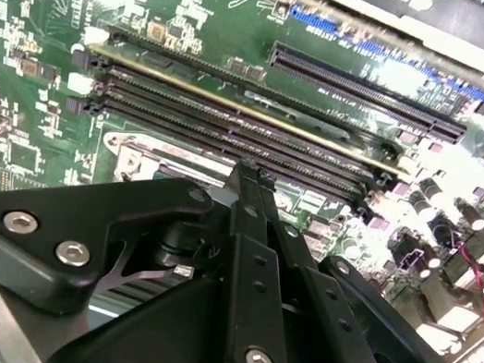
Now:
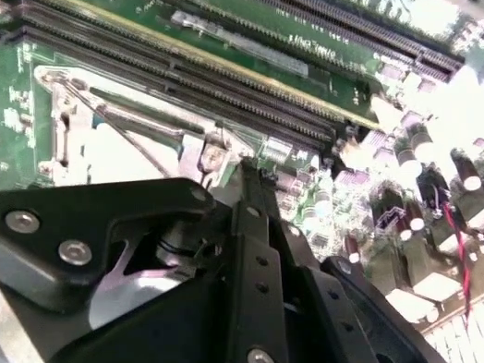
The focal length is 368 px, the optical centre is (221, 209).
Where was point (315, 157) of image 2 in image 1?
[345, 208]
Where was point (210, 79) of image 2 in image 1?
[259, 143]
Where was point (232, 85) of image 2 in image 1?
[278, 148]
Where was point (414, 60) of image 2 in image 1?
[426, 127]
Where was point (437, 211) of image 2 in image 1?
[453, 250]
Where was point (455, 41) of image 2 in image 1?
[456, 114]
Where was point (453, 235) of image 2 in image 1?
[469, 270]
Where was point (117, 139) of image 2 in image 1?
hidden
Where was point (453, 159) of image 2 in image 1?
[458, 206]
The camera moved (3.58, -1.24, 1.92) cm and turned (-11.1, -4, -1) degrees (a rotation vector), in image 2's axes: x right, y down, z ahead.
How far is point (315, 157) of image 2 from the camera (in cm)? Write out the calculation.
In image 1: (345, 208)
Lens distortion: small
Without the rotation = (345, 208) rotated by (11.1, 4, 1) degrees = (378, 137)
Disparity in x = 378 - 315 = 63 px
Pixels from centre = 378 - 221 = 157 px
Depth = (focal length * move right - pixels from centre * move ahead) / disparity = (368 * 3.58 - 157 * 1.92) / 63 = (1317.44 - 301.44) / 63 = 1016 / 63 = 16.1 cm
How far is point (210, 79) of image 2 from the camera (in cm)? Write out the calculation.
In image 1: (259, 143)
Lens distortion: small
Without the rotation = (259, 143) rotated by (11.1, 4, 1) degrees = (290, 66)
Disparity in x = 290 - 210 = 80 px
Pixels from centre = 290 - 221 = 69 px
Depth = (focal length * move right - pixels from centre * move ahead) / disparity = (368 * 3.58 - 69 * 1.92) / 80 = (1317.44 - 132.48) / 80 = 1184.96 / 80 = 14.8 cm
